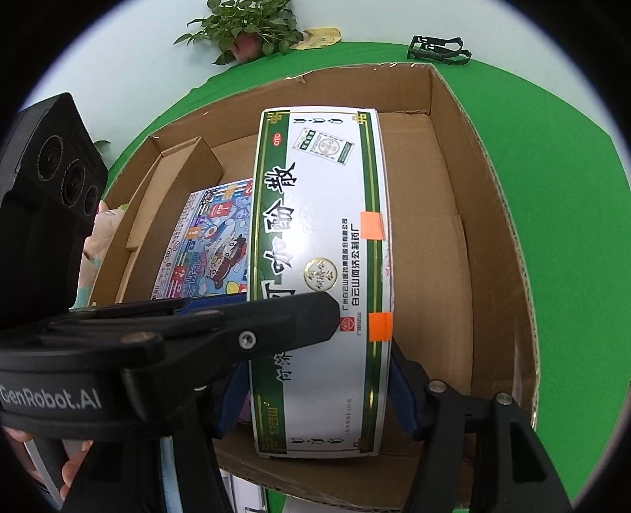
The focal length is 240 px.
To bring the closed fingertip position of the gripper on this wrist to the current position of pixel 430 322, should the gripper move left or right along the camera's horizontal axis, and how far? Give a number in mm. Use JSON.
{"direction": "right", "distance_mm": 70}

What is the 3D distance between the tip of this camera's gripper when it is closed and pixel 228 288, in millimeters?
71

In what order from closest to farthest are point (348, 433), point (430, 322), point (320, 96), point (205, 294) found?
point (348, 433), point (430, 322), point (205, 294), point (320, 96)

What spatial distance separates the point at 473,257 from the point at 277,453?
0.15m

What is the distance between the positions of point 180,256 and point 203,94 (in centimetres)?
77.4

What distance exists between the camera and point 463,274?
0.464ft

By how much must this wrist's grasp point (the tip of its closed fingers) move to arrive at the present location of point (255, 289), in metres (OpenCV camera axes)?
(-0.027, -0.029, -0.030)

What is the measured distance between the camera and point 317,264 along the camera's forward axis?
95 millimetres

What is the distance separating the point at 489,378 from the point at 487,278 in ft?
0.17

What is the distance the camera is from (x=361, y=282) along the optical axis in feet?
0.30

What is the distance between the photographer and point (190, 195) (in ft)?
0.72

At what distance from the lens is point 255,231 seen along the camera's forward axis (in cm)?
10.2

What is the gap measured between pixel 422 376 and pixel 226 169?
12.04 inches

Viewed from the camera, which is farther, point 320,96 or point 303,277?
point 320,96

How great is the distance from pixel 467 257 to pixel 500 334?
7.2 centimetres

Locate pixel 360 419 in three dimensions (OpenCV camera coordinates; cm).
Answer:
(1.7, 6.0, 8.4)

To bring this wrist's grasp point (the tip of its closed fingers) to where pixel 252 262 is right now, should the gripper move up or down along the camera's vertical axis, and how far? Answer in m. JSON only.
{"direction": "up", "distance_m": 0.041}

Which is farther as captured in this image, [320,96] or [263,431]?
[320,96]

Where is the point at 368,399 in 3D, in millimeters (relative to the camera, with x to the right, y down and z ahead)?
(20, 51, 85)

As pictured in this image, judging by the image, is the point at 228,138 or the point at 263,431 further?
the point at 228,138

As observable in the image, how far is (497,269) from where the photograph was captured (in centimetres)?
9.5

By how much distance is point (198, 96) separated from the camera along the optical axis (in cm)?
59.8

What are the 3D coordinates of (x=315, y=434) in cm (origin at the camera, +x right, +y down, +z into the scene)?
(-0.1, 6.8, 8.4)

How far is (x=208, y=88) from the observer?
613 mm

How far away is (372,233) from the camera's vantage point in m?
0.09

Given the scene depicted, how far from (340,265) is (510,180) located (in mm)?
227

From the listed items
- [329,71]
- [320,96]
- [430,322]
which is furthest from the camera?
[320,96]
